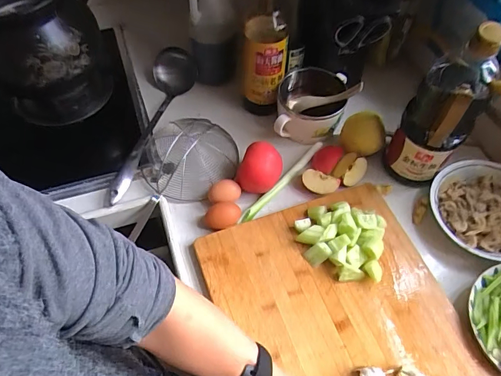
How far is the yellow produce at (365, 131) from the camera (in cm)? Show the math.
Endpoints: (339, 134), (386, 133)
Real span ≈ 8.0 cm
Apparent span = √((386 − 339)² + (134 − 133)²) = 47 px
Focal length ≈ 380 px
Depth = focal length × real span ÷ apparent span = 380 × 8.0 ÷ 47 = 64.7 cm
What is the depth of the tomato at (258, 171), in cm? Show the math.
Endpoints: (258, 141), (258, 195)
Real span ≈ 8.8 cm
Apparent span = 195 − 141 = 54 px
Depth = focal length × real span ÷ apparent span = 380 × 8.8 ÷ 54 = 61.9 cm
